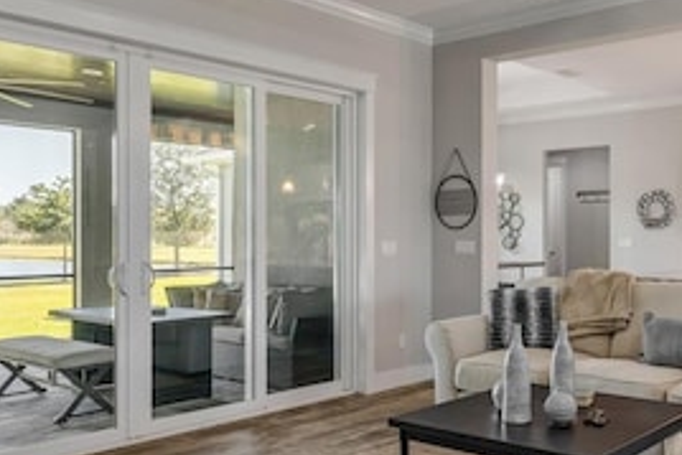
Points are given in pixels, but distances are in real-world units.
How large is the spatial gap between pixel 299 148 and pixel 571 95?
173 inches

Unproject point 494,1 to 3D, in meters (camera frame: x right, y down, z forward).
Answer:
(1.09, -1.57, 5.10)

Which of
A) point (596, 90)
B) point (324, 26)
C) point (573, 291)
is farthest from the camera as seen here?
point (596, 90)

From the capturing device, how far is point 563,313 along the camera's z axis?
14.7ft

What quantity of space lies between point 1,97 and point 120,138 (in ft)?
2.02

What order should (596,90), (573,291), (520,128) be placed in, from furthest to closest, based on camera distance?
(520,128) > (596,90) > (573,291)

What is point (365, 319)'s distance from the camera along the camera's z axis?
5737mm

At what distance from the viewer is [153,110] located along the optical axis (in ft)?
16.0

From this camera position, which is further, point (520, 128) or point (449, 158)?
point (520, 128)

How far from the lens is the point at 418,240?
6.09m

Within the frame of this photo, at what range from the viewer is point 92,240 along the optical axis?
4.67 meters

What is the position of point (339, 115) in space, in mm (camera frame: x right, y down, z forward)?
(28, -852, 5818)

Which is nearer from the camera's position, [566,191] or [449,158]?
[449,158]

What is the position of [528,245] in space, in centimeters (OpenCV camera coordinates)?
(256, 24, 983)

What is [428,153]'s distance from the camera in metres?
6.16

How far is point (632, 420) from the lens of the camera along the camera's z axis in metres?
2.84

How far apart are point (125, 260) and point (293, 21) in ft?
6.42

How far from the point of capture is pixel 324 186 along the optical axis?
575 cm

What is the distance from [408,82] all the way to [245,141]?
151 cm

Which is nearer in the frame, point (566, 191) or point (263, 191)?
point (263, 191)

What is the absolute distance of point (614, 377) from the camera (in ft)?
12.3

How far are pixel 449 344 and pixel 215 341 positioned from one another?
163cm

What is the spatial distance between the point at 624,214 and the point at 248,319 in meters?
5.25
